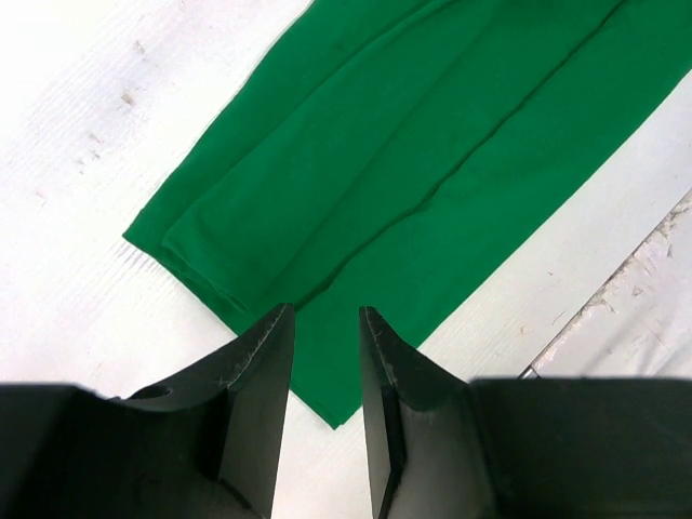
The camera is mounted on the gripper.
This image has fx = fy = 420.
Find the depth of the point at 367,56.
=> 26.4 cm
Find the depth of the point at 336,487.
=> 31.1 cm
what is distance between the point at 367,56 and the point at 200,226
=> 14.9 cm
Give me the depth of the point at 302,443.
=> 30.0 cm
What distance separates the point at 435,104 from the camera?
=> 27.7 cm
